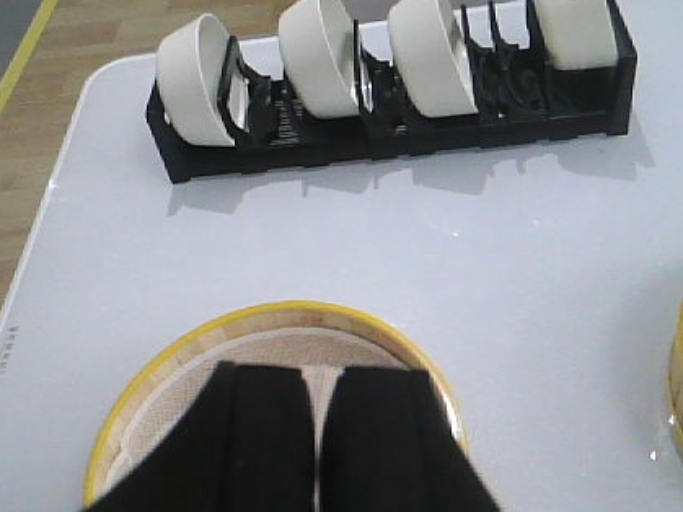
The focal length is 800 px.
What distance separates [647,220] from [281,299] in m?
0.284

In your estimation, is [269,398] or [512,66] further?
[512,66]

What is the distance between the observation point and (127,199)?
71.9 cm

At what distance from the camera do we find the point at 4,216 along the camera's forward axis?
78.56 inches

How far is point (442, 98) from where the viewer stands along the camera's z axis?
0.657 meters

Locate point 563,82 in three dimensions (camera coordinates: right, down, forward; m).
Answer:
(0.188, -0.148, 0.684)

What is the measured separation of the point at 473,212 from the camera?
64.4 cm

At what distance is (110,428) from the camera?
0.482 meters

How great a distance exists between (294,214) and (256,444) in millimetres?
583

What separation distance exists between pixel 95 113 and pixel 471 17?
40.3cm

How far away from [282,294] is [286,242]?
56mm

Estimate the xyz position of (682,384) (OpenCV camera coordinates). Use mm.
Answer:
(195, 73, 468)

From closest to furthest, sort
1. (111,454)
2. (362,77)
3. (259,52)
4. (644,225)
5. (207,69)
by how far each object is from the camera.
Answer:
(111,454), (644,225), (207,69), (362,77), (259,52)

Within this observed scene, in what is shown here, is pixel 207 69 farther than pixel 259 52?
No

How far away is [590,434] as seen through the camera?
50.0cm

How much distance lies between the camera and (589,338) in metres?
0.548

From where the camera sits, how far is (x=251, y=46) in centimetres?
85.5

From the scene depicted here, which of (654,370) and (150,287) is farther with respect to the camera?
(150,287)

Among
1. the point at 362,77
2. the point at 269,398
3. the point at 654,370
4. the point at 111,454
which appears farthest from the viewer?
the point at 362,77

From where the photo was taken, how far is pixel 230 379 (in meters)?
0.110

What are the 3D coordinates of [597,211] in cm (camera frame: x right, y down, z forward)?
(19.8, -3.5, 62.5)

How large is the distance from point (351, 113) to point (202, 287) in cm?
20.0

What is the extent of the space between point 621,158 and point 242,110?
333mm
